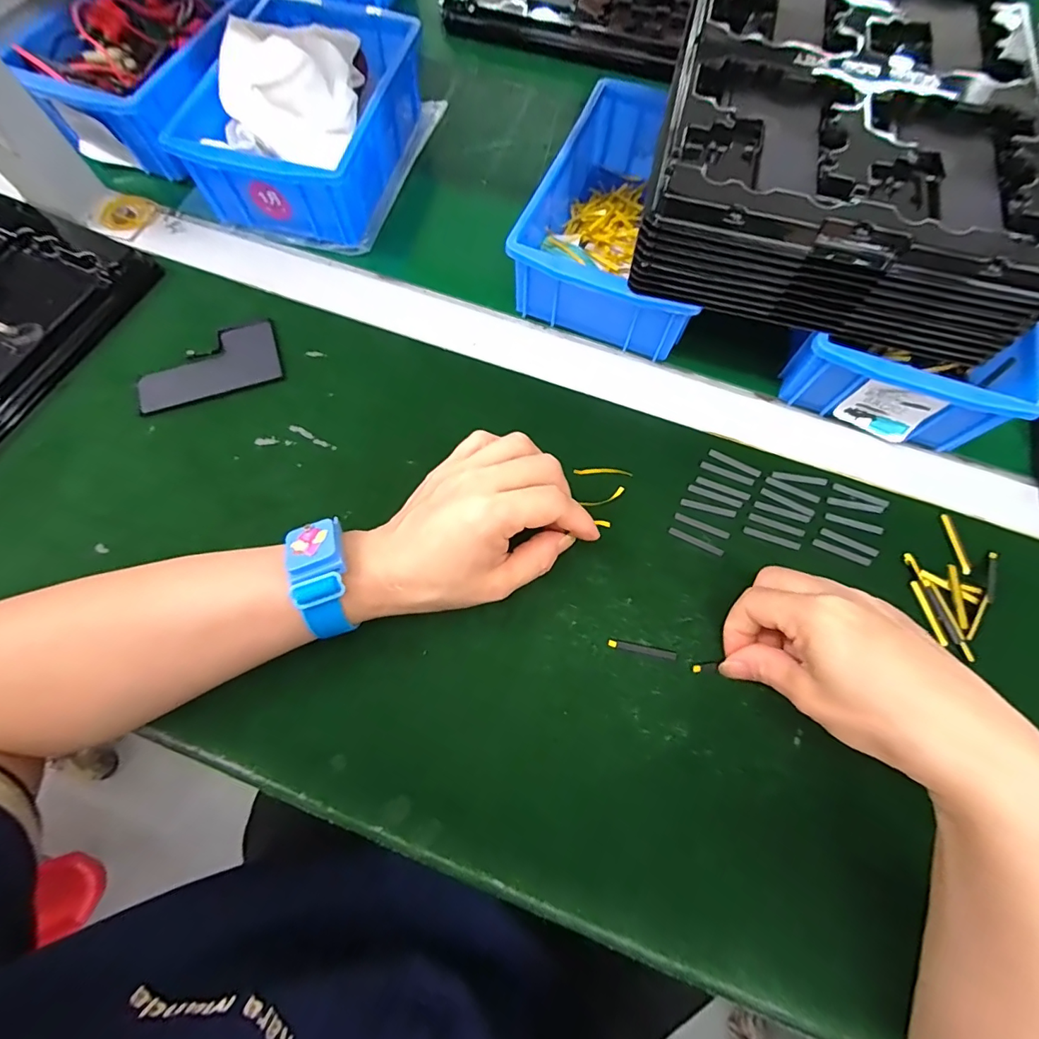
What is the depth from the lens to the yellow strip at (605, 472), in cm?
32.1
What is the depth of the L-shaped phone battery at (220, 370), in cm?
33.7
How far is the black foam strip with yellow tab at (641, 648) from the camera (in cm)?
28.2
